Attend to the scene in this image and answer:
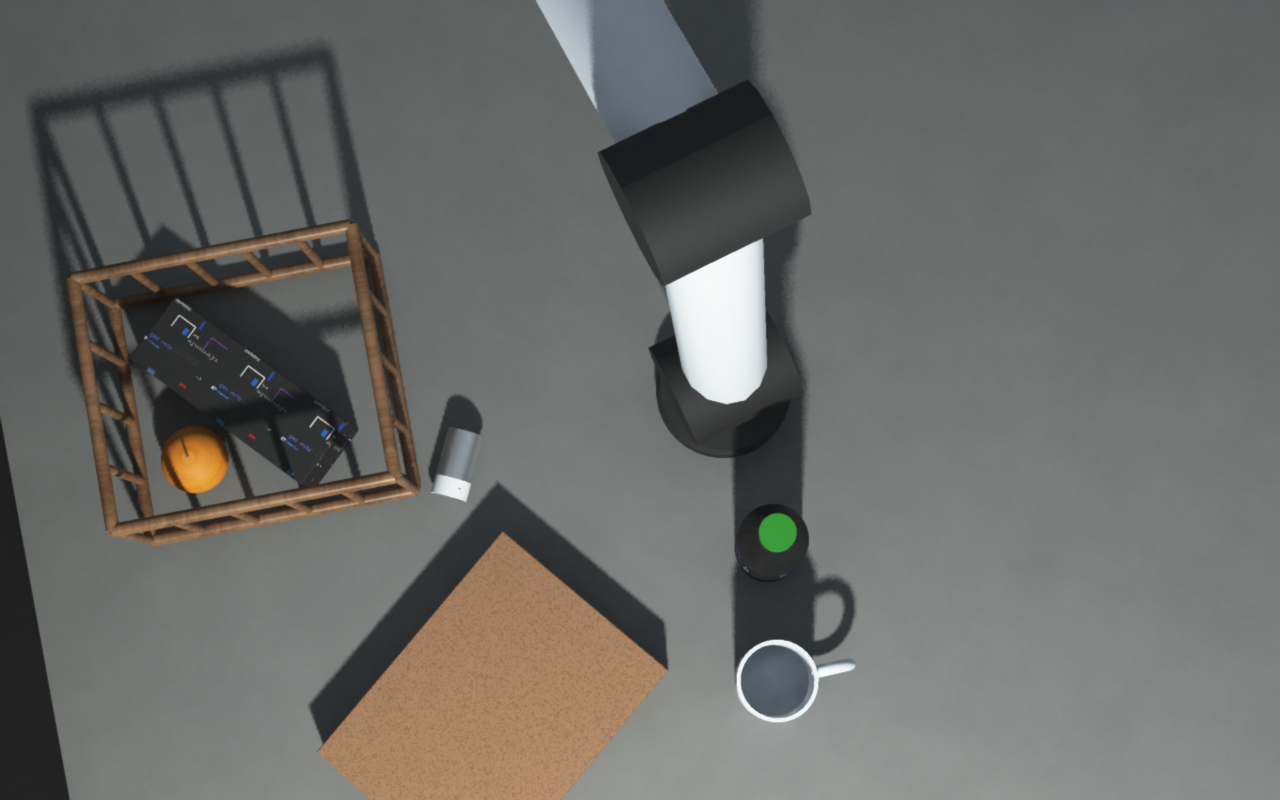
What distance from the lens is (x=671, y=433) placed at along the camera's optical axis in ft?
6.46

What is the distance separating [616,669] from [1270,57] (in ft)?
2.70

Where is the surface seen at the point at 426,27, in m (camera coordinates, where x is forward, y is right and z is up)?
(2.029, -0.199, 0.348)

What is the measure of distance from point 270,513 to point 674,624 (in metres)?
0.38

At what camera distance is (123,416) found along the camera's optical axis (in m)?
1.94

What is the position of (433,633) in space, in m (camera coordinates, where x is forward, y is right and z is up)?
(1.910, -0.182, -0.205)

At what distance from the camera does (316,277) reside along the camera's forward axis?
2.00 metres

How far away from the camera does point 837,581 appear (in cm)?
195.5

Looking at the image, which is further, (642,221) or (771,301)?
(771,301)

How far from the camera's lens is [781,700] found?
1.94 m

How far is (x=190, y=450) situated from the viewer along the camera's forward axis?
75.92 inches

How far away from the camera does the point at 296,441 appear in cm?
191.7

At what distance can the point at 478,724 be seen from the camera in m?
1.90

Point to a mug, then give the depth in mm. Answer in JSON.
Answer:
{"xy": [781, 679], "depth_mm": 1942}

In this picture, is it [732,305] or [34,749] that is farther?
[34,749]

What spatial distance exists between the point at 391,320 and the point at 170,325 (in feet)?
0.65

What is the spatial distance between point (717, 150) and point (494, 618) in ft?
2.39
